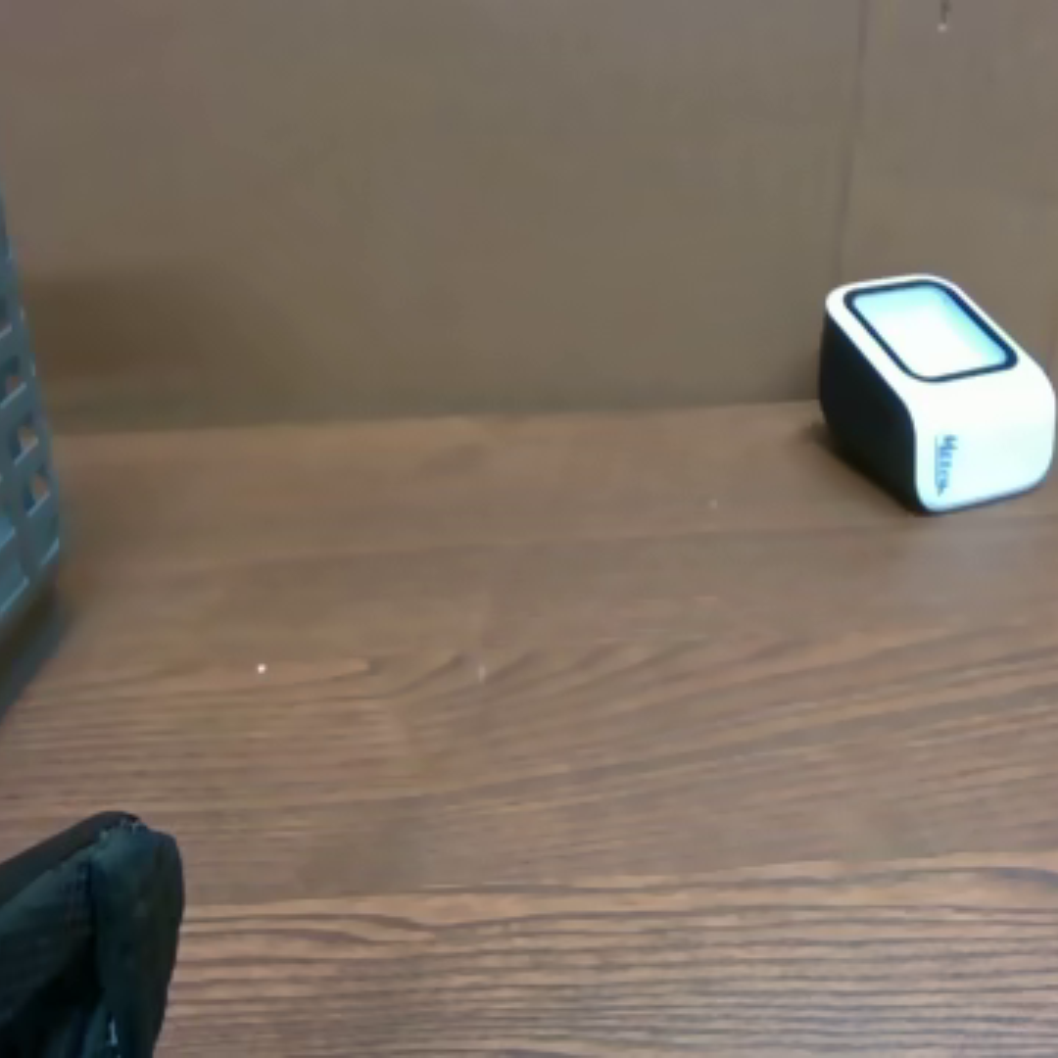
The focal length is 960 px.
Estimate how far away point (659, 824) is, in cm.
31.9
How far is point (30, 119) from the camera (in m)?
0.539
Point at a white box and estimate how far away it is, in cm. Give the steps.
Location: (936, 395)
Edge pixels: (818, 393), (1053, 393)
Span in the image = 1053 − 818 = 235 px
Physical span ≈ 12.4 cm
Distance from the camera = focal length × physical span / span in the image = 960 × 12.4 / 235 = 50.7 cm
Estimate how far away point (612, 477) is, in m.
0.538
